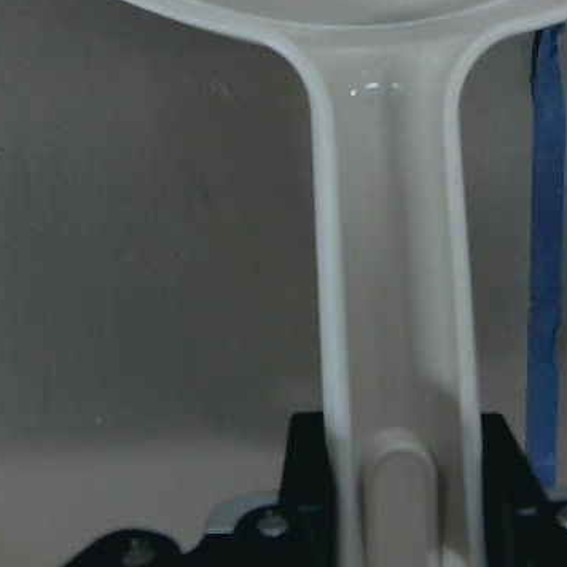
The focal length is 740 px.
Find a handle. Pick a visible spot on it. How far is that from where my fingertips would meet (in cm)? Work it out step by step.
Where the fingertips would meet: at (397, 465), depth ≈ 16.0 cm
Handle: at (394, 276), depth ≈ 15.1 cm
Ahead = object depth - fingertip depth = 15.1 - 16.0 = -0.9 cm
Right of the fingertips ≈ -0.1 cm
Down from the fingertips ≈ -4.2 cm
Distance = √(ahead² + right² + down²) = √((-0.9)² + (-0.1)² + (-4.2)²) = 4.3 cm
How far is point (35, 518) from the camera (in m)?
0.225
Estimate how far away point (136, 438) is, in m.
0.225
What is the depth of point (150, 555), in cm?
10.4
